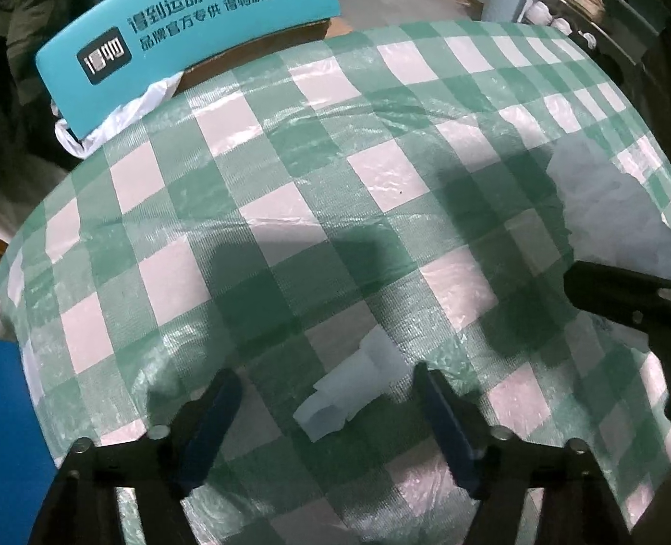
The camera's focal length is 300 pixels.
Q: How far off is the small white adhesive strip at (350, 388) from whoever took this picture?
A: 10.7 centimetres
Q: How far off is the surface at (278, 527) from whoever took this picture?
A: 9.4 centimetres
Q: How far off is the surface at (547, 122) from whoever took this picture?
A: 15.9 centimetres
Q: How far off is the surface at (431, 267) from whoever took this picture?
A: 13.4 centimetres
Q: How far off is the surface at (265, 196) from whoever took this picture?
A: 13.7 centimetres
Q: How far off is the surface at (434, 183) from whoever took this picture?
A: 14.4 centimetres
